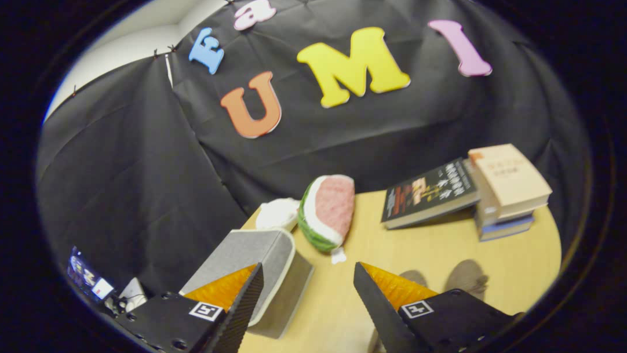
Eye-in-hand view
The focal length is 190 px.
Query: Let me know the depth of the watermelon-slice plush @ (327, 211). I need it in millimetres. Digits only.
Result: 472
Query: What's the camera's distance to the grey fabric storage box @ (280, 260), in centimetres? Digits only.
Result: 32.5
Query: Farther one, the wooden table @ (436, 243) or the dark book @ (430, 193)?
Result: dark book
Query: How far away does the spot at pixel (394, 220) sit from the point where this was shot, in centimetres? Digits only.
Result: 44.3
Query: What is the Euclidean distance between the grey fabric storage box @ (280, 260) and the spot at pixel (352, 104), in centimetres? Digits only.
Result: 63.6
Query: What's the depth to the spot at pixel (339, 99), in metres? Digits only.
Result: 0.661
